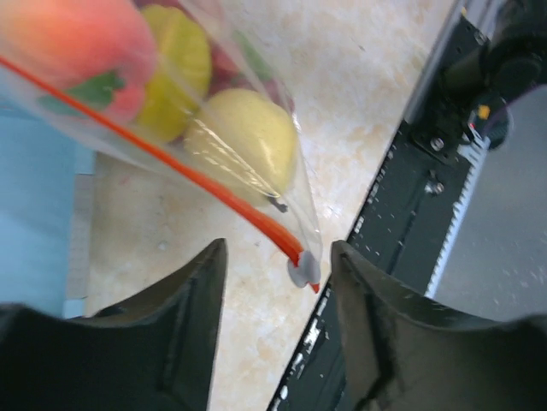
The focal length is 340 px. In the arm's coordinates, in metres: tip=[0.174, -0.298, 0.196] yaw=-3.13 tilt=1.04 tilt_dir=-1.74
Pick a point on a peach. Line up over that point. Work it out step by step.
Peach: at (69, 42)
Where the gripper would land: (227, 252)
Gap right in the image: about -0.094 m
Gap up in the image: about 0.090 m
Image right, in the arm's axes = (cos(yaw), sin(yaw)) = (cos(-3.13), sin(-3.13)) = (-1.000, -0.012)
Image up, in the arm's axes = (-sin(yaw), cos(yaw)) = (0.012, -1.000)
Move = gap right * image right + gap up * image up = -0.094 * (-1.000, -0.012) + 0.090 * (0.012, -1.000) = (0.095, -0.089) m
Target = tip + move = (0.174, -0.298) + (0.095, -0.089) = (0.269, -0.387) m
Distance to move = sqrt(0.095^2 + (-0.089)^2) = 0.130 m
Lined up already (within 0.02 m)? 0.130 >= 0.02, so no
